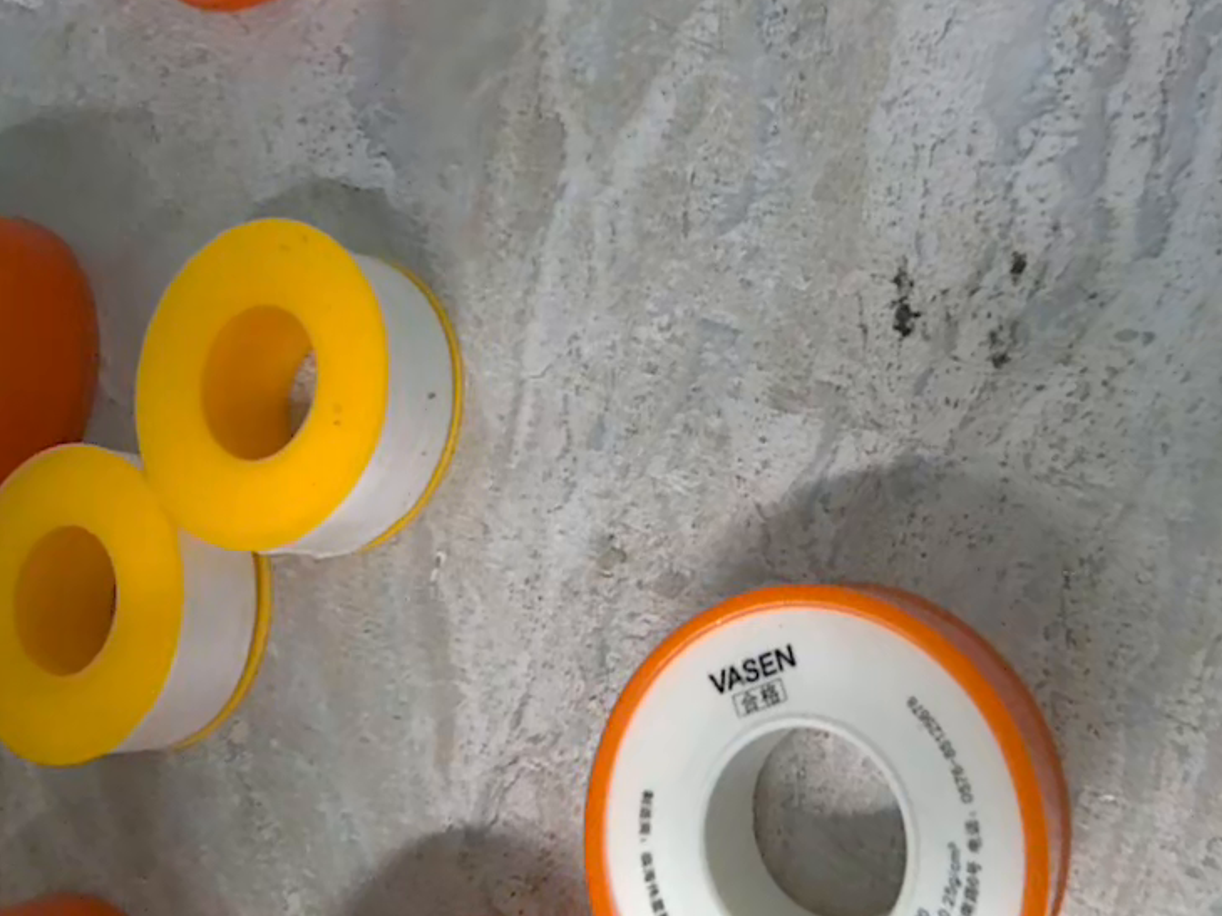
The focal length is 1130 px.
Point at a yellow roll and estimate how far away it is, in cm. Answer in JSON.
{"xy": [109, 620], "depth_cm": 22.9}
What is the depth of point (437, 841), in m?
0.208
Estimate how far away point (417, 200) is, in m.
0.224
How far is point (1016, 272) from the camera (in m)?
0.181
